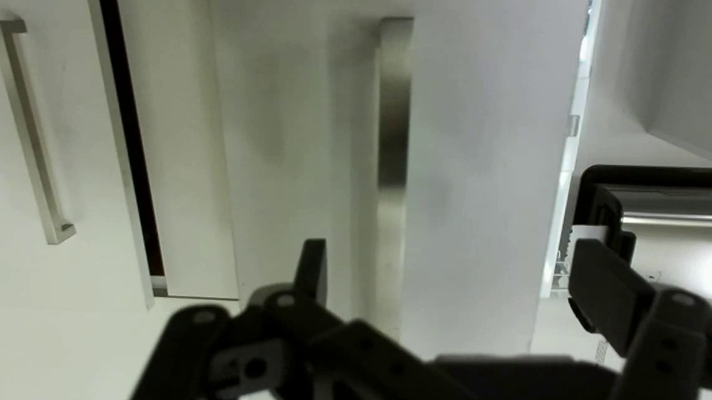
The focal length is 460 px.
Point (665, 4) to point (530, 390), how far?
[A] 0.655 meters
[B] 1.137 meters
B
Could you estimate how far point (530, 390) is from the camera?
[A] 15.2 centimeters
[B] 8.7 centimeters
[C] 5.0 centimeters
B
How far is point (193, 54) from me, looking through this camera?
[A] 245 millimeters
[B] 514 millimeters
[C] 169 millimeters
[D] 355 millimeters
B
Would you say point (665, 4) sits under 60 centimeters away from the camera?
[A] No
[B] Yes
A
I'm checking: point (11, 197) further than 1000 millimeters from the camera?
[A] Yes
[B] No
B
